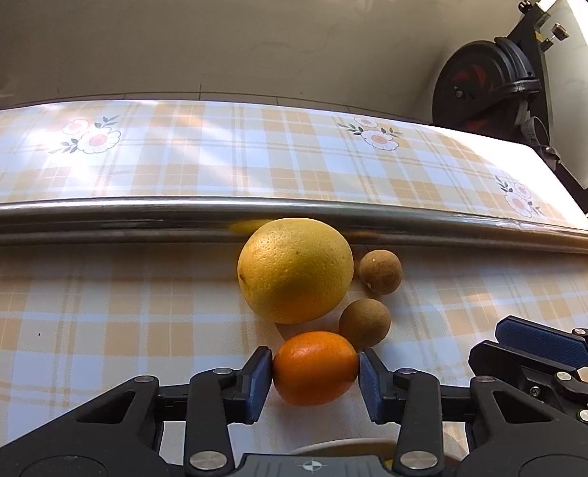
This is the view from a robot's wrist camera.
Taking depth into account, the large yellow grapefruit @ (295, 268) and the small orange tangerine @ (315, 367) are 49 millimetres apart.
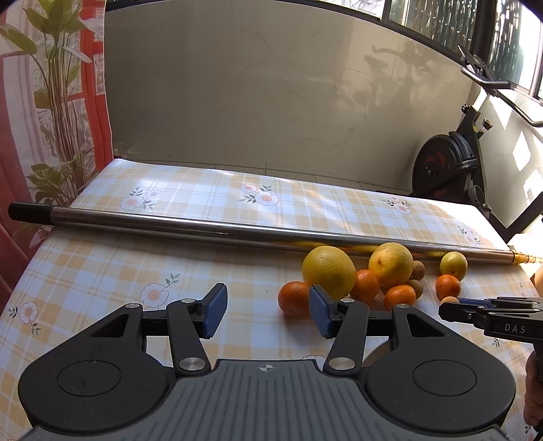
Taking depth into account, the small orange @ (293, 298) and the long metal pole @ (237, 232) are 110 millimetres apart.
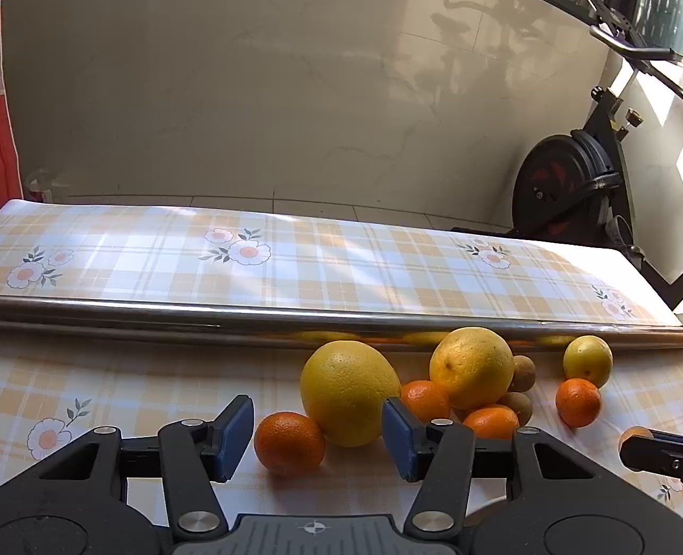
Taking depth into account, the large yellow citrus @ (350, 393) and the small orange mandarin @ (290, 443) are 40 millimetres apart.
